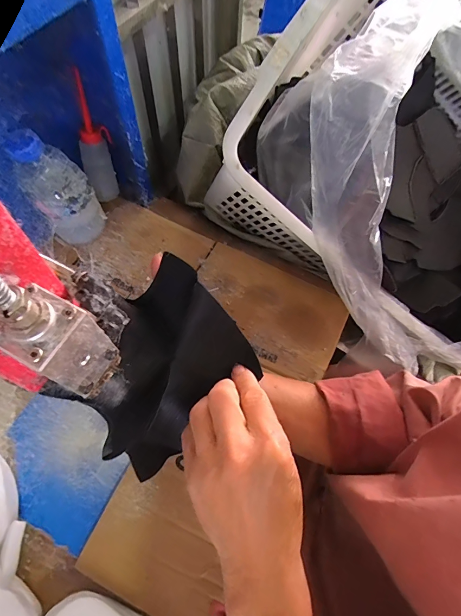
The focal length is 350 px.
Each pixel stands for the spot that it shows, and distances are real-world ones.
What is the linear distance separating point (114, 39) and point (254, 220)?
0.278 metres

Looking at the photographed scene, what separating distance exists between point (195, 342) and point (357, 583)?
11.21 inches

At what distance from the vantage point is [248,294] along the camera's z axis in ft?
1.765

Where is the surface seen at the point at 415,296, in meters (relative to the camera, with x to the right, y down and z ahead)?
(0.311, -0.019, 0.588)

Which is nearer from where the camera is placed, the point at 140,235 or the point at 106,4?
the point at 106,4

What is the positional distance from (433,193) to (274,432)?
20.65 inches

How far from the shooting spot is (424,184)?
1.834 feet

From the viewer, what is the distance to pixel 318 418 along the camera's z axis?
320mm

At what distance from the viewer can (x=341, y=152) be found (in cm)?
33.3

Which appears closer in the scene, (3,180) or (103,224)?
(3,180)

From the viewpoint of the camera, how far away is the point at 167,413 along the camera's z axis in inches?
11.80

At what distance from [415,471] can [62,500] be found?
37.5 centimetres

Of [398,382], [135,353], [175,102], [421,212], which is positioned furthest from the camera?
[175,102]

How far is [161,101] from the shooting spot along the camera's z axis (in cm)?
81.5

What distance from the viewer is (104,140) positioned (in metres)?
0.552

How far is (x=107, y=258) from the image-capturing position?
56.0cm

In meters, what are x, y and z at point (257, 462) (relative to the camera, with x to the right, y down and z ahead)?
(0.017, 0.100, 0.226)

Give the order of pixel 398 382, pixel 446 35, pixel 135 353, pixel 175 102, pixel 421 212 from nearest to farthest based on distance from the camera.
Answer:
1. pixel 135 353
2. pixel 398 382
3. pixel 446 35
4. pixel 421 212
5. pixel 175 102

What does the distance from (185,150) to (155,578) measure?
0.617m

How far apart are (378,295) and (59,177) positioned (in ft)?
1.506

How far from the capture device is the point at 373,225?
372 millimetres

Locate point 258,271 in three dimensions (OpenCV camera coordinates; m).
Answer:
(0.045, -0.057, 0.556)

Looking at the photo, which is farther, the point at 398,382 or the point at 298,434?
the point at 398,382
